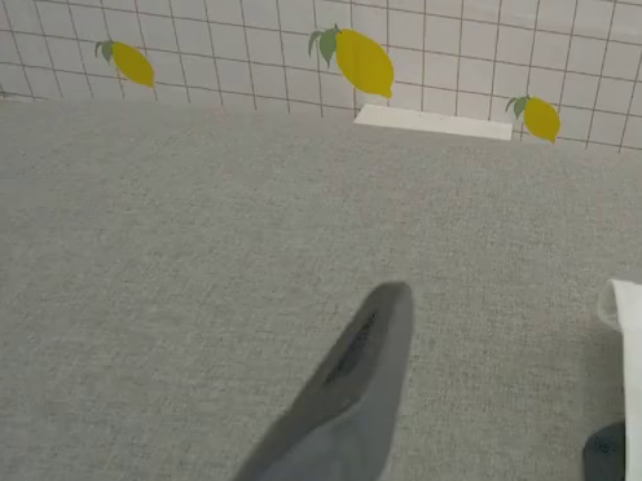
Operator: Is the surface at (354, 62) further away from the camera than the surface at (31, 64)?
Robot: no
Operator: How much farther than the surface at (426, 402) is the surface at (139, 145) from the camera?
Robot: 196 millimetres
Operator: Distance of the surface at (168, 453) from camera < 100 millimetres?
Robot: no
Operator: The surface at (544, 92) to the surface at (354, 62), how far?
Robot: 274 millimetres
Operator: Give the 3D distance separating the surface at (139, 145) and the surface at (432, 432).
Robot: 278 millimetres
